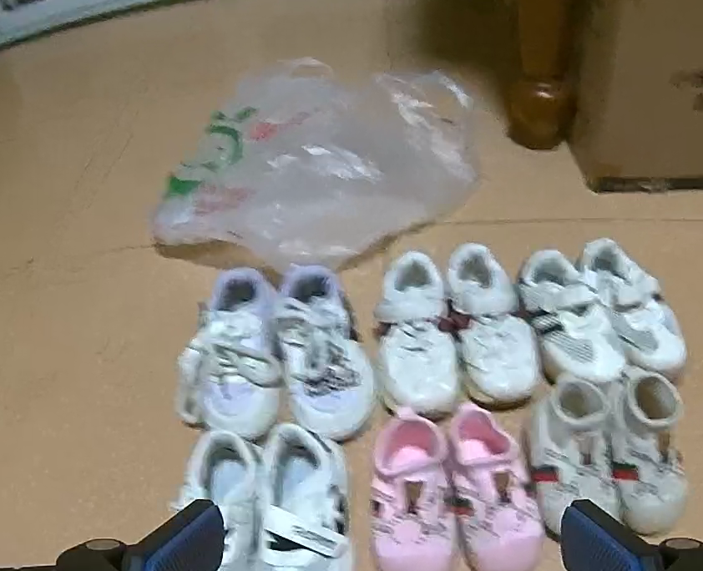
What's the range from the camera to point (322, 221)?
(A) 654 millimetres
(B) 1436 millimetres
A
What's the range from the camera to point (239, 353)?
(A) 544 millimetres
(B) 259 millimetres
A
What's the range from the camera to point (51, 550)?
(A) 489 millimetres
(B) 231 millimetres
A
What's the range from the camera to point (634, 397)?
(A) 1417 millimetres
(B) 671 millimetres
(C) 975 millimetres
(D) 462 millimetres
D
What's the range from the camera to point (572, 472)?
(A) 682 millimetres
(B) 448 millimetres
B
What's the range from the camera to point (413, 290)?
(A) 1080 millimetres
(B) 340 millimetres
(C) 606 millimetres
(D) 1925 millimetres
C
